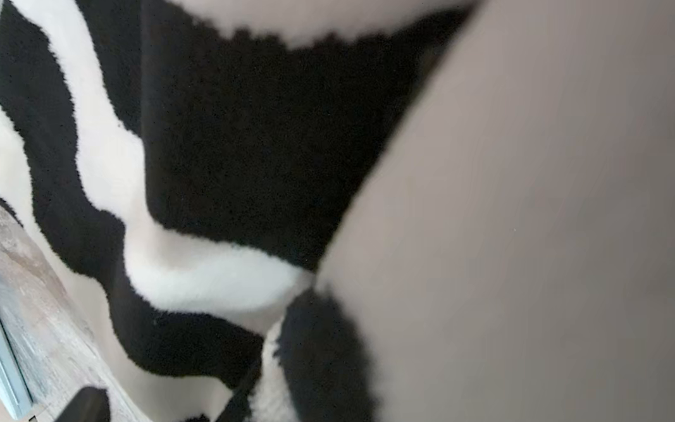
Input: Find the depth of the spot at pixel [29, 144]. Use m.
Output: 0.155 m from the camera.
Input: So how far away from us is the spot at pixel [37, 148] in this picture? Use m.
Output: It's about 0.154 m away.
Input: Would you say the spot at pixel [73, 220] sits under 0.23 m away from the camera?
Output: Yes
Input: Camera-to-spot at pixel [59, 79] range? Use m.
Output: I'd say 0.128 m.
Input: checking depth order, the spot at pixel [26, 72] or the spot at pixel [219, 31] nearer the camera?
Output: The spot at pixel [219, 31] is closer.
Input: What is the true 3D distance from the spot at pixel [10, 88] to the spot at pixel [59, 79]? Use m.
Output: Straight line: 0.039 m.
